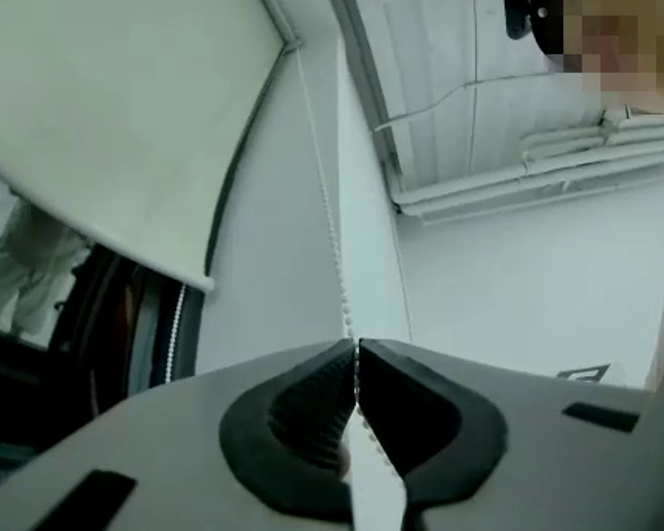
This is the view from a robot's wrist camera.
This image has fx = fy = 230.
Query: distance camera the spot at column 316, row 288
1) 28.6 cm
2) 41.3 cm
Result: 1
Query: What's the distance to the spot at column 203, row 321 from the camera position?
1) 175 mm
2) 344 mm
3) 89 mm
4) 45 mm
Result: 2
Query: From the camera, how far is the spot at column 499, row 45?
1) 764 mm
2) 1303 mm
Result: 1
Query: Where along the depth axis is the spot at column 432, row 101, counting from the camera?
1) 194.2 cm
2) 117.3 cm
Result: 2
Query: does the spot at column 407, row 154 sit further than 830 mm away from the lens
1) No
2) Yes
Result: 2
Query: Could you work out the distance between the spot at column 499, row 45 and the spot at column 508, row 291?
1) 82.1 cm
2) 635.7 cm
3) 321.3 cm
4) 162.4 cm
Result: 4
